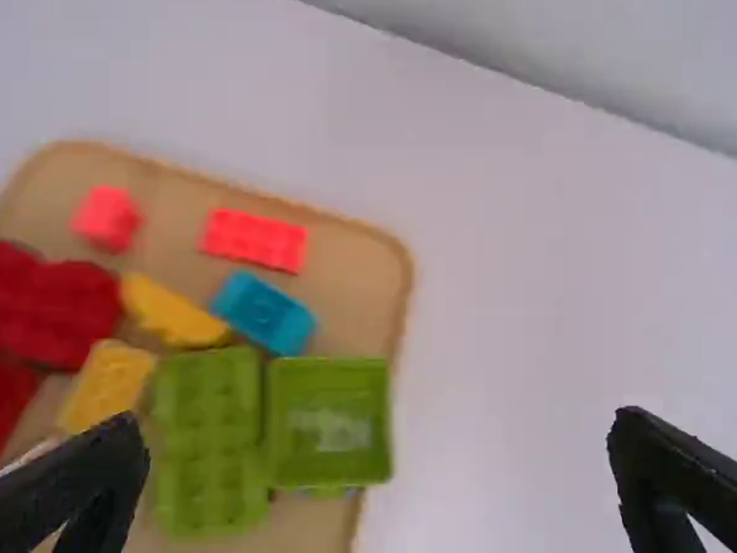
Which vertical edge of the picture, left or right, is furthest from the yellow curved block at 162,311? right
If this image were displayed mirrored, would the yellow curved block at 162,311 show up on the right or left half? right
In a y-up frame laid over the photo, is the y component of the offset vector from the red wheeled block at 108,220 toward the yellow curved block at 162,311 positive or negative? negative
